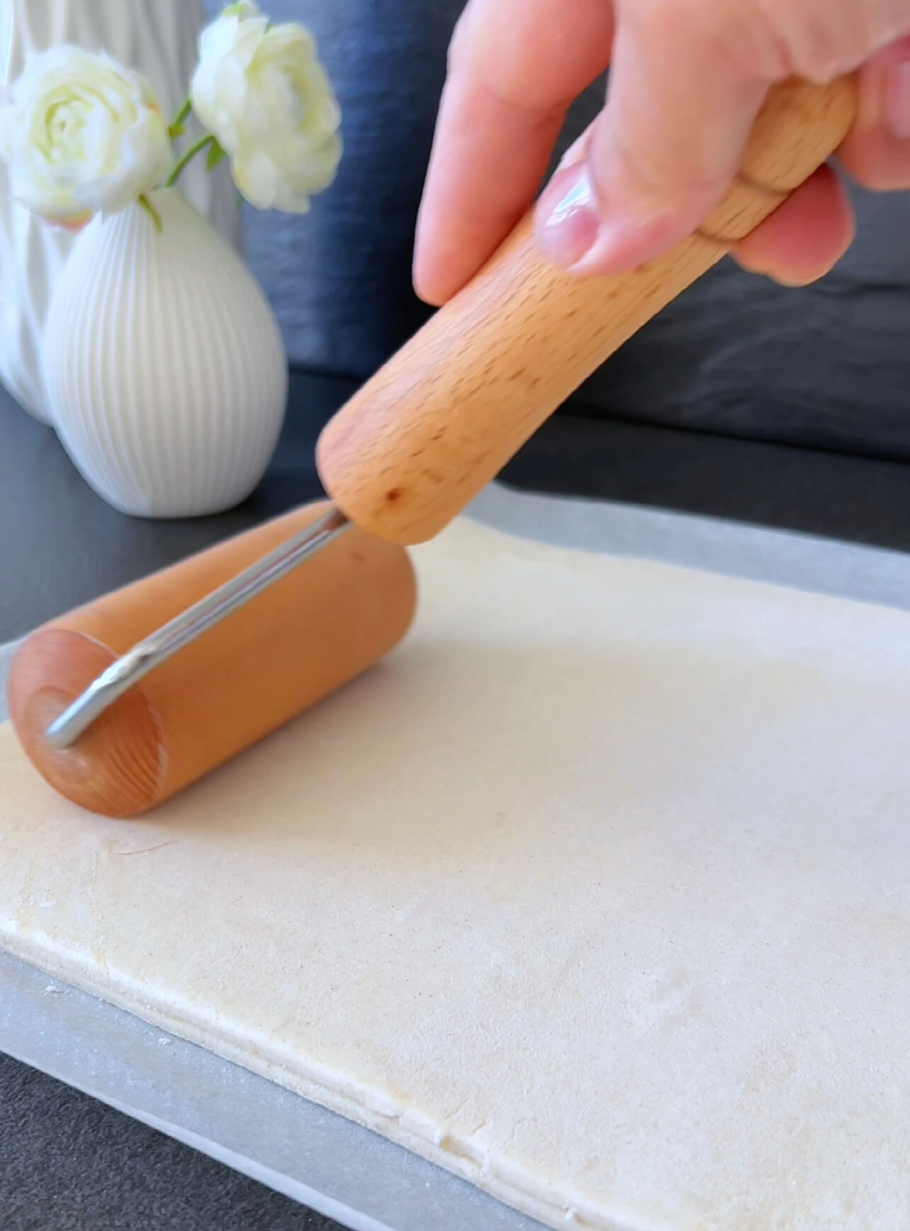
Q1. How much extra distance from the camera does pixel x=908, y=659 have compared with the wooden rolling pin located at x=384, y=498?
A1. Pixel x=908, y=659 sits 0.103 m further back.

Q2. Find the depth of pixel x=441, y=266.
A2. Looks like 0.259 m.

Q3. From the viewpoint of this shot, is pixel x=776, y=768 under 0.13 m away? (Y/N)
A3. N

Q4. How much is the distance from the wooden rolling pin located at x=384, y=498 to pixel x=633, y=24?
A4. Close to 0.089 m.

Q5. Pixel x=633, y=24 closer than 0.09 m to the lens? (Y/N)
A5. N

